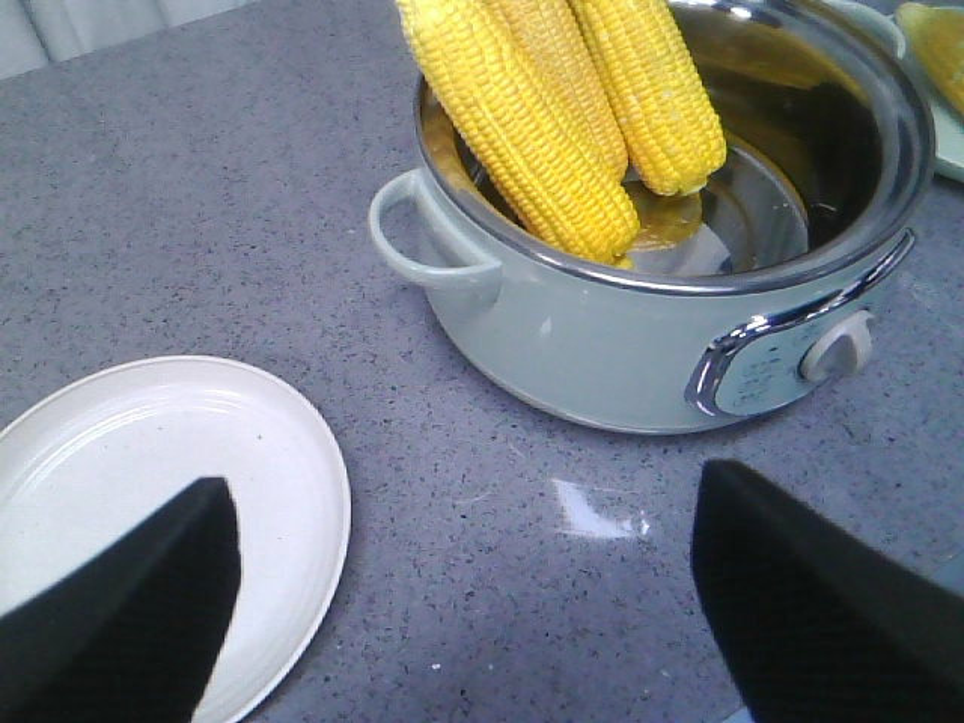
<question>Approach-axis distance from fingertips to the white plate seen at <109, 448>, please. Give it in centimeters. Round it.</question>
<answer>Approximately 25 centimeters.</answer>
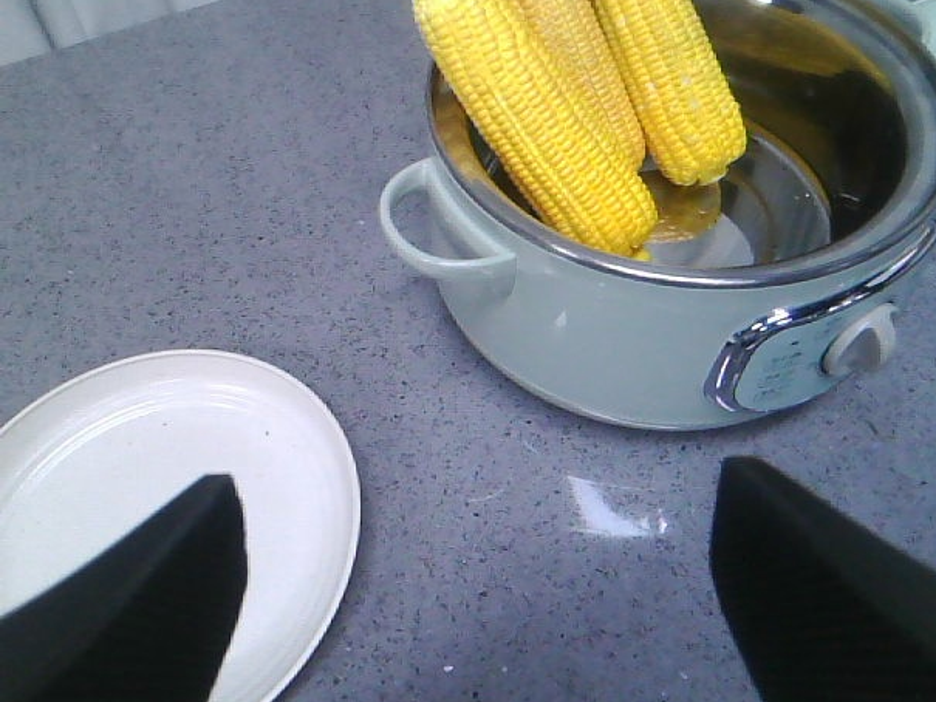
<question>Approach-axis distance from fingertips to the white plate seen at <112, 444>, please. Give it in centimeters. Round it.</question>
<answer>Approximately 25 centimeters.</answer>
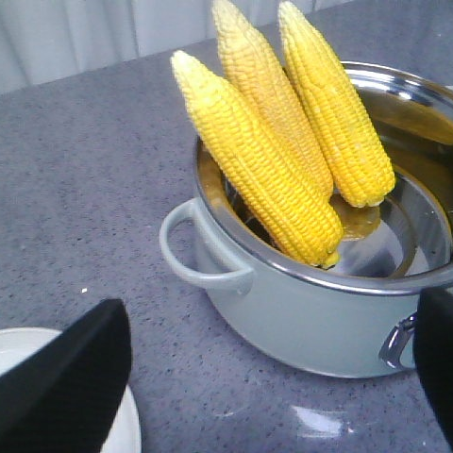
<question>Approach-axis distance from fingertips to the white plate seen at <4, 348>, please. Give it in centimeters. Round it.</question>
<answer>Approximately 19 centimeters.</answer>
